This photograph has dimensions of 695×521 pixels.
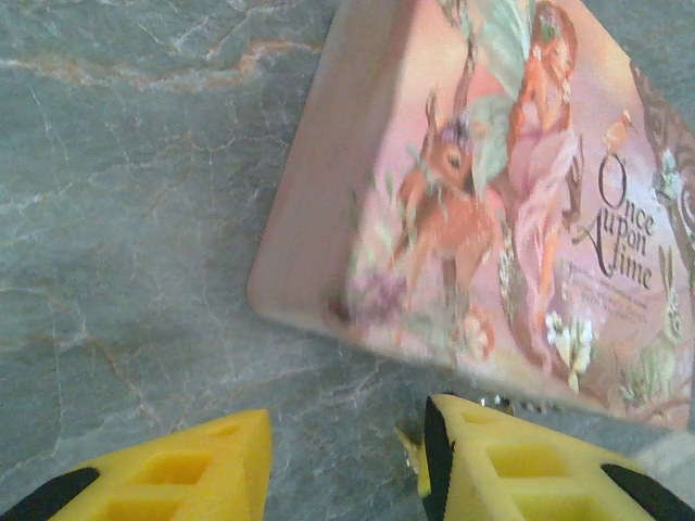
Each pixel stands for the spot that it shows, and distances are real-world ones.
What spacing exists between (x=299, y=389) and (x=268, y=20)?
0.179 meters

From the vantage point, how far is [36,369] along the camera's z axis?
152mm

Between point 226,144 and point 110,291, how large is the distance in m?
0.079

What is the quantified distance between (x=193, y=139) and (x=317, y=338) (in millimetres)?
108

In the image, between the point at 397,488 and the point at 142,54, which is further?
the point at 397,488

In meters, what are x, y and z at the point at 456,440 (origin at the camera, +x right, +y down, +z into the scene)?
(0.019, 0.029, 0.070)

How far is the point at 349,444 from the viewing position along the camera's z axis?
0.721 ft

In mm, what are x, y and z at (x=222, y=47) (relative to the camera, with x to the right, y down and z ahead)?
(-55, -97, 192)

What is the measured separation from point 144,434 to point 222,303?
2.37 inches

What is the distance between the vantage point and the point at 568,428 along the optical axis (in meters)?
0.323

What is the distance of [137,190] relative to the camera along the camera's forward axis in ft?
0.563

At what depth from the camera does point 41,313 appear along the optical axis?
153 millimetres

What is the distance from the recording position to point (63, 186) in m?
0.158

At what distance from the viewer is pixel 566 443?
67 mm

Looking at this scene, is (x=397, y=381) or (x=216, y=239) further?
(x=397, y=381)

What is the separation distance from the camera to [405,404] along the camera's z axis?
240 mm

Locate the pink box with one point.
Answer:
(489, 197)

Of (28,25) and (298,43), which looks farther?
(298,43)
